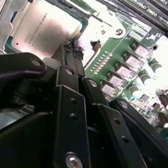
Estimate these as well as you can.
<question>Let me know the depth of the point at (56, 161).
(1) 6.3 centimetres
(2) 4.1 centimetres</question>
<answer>1</answer>
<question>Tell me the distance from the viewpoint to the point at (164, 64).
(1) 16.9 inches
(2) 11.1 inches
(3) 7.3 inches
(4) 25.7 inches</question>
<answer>3</answer>
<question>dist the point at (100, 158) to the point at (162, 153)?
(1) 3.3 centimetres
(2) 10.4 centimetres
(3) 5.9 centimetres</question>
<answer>1</answer>
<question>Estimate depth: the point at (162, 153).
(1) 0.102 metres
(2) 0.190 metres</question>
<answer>1</answer>
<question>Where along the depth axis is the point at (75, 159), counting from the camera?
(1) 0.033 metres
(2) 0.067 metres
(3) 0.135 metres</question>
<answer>2</answer>
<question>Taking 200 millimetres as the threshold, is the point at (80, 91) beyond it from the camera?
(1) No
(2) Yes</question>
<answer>1</answer>
